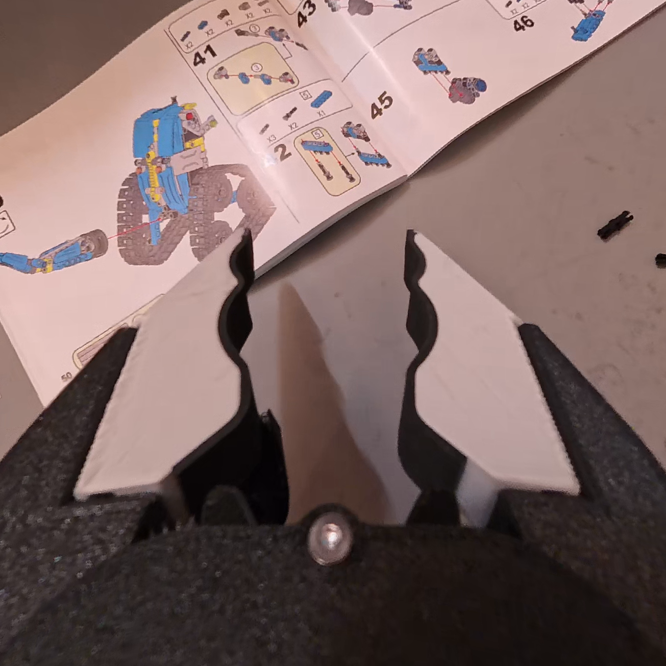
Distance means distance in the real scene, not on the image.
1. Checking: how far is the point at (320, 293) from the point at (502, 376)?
0.111 m
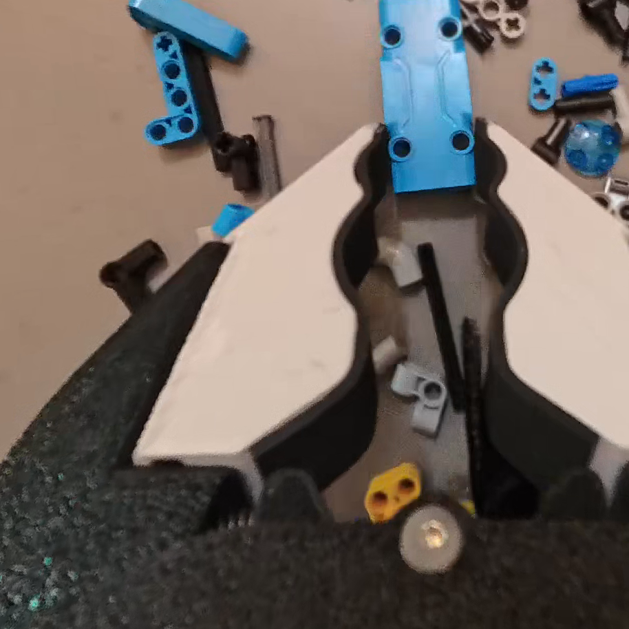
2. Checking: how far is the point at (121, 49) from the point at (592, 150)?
0.142 m
